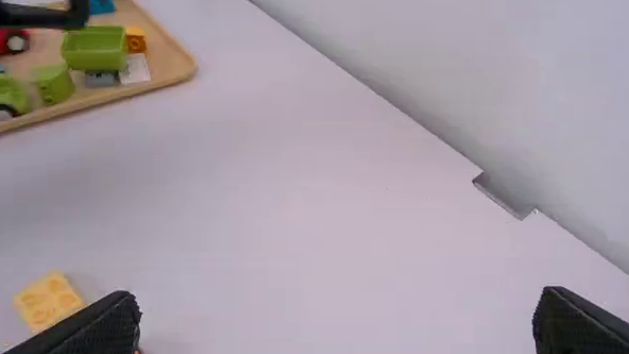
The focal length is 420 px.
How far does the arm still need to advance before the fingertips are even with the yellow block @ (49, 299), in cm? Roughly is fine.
14 centimetres.
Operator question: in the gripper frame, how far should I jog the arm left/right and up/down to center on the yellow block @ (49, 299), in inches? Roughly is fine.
8 inches to the left, 5 inches down.
